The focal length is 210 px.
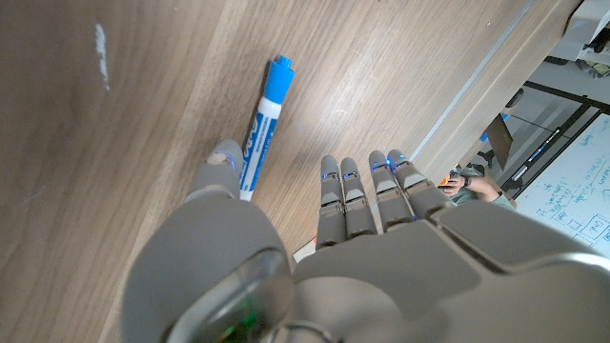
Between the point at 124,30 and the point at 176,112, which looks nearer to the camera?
the point at 124,30

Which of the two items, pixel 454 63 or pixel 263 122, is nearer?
pixel 263 122

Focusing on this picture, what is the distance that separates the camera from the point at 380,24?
17.8cm

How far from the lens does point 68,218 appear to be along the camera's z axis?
130mm

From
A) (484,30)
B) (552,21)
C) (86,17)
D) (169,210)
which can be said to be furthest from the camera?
(552,21)

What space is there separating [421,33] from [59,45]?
10.45 inches

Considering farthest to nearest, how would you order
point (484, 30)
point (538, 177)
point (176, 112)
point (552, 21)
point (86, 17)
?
point (538, 177) > point (552, 21) > point (484, 30) > point (176, 112) > point (86, 17)

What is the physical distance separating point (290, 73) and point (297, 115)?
0.146ft

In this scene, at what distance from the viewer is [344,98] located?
20.2 cm

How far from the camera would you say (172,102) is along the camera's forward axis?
0.415ft

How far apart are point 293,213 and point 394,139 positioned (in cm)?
17.0

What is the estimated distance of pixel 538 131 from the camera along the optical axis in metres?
1.634

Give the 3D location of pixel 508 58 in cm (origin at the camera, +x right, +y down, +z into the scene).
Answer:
(34.4, -19.3, 35.9)

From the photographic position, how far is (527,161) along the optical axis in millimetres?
1596

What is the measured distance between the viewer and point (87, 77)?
0.334 ft

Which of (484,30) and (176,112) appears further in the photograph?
(484,30)

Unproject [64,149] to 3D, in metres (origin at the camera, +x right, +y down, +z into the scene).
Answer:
(-0.128, -0.016, 0.112)

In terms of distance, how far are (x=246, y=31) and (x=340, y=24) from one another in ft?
0.241

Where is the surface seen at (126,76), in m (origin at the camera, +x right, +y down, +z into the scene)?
(-0.093, -0.050, 0.109)

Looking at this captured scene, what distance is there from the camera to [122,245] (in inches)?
6.28

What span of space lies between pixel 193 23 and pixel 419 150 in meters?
0.361

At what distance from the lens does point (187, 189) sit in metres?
0.163

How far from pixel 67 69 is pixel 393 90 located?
253mm
